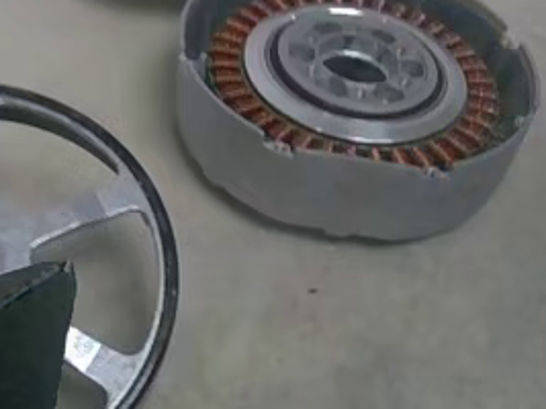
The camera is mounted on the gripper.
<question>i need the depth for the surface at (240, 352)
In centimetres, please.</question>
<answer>14.2 centimetres</answer>
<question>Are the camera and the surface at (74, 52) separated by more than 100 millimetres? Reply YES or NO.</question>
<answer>YES</answer>
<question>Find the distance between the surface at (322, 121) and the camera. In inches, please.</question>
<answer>6.4 inches</answer>
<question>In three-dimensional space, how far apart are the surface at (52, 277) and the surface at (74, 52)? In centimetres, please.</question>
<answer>11.0 centimetres</answer>
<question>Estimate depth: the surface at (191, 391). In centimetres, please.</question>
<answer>13.4 centimetres</answer>
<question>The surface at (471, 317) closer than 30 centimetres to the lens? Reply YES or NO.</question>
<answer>YES</answer>
